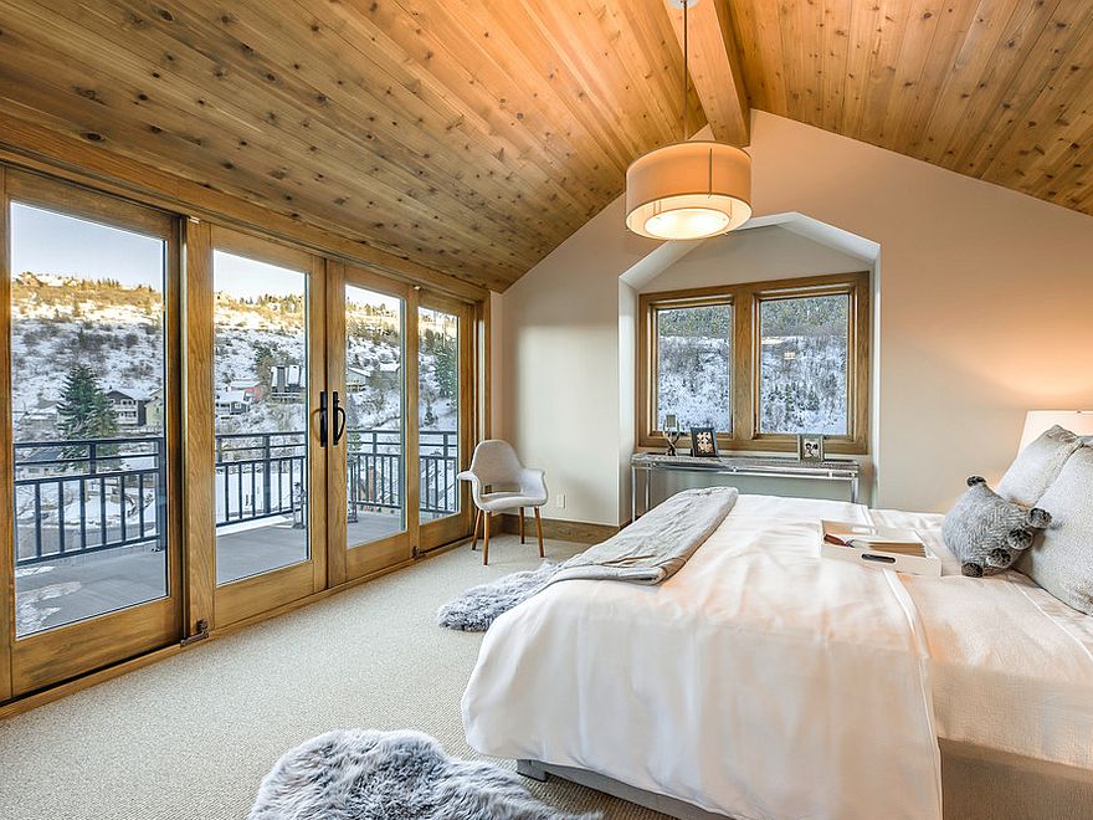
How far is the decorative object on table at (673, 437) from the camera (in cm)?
474.2
